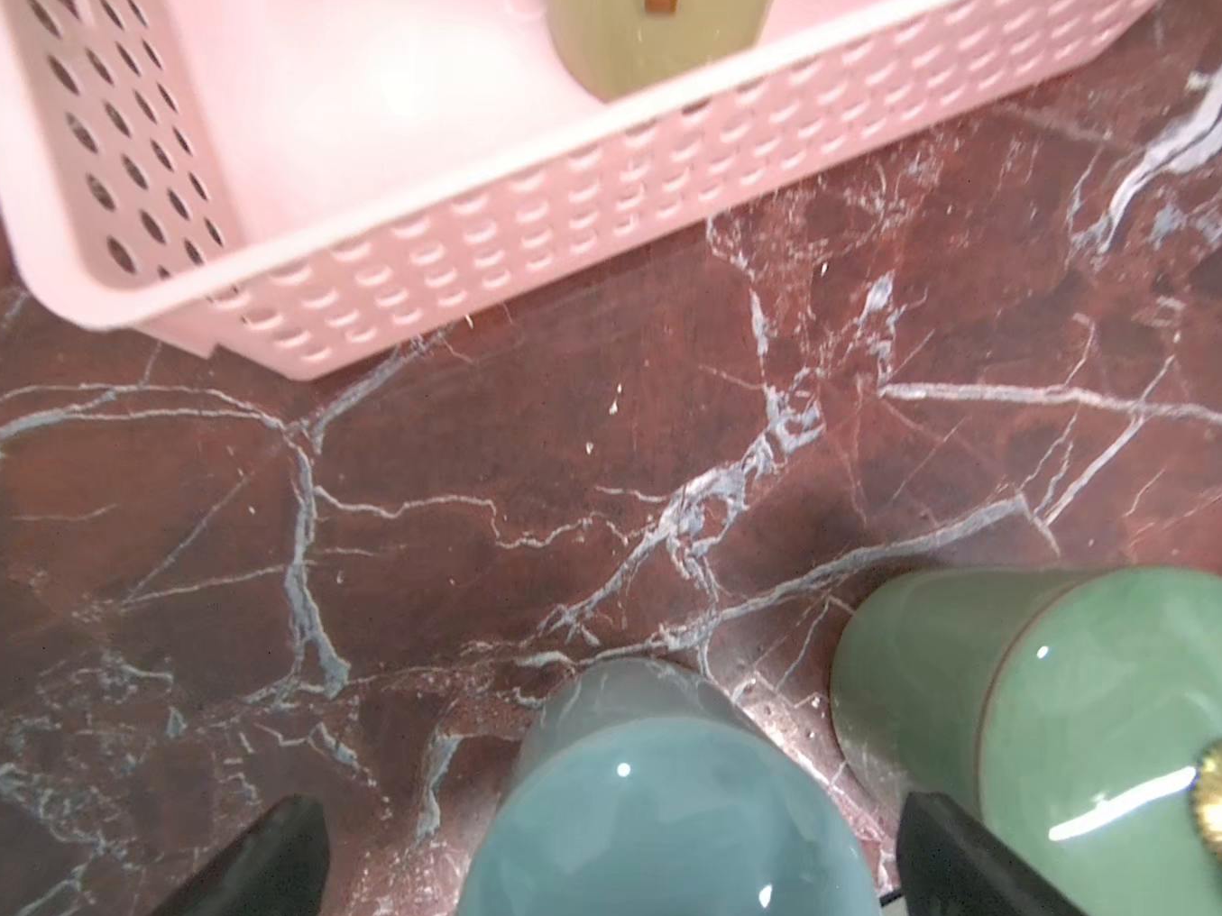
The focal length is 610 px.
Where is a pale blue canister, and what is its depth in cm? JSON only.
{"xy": [663, 838], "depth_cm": 10.4}
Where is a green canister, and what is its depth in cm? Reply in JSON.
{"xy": [1105, 737], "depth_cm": 11.2}
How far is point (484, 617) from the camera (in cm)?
19.9
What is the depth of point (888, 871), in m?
0.196
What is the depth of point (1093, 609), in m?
0.119
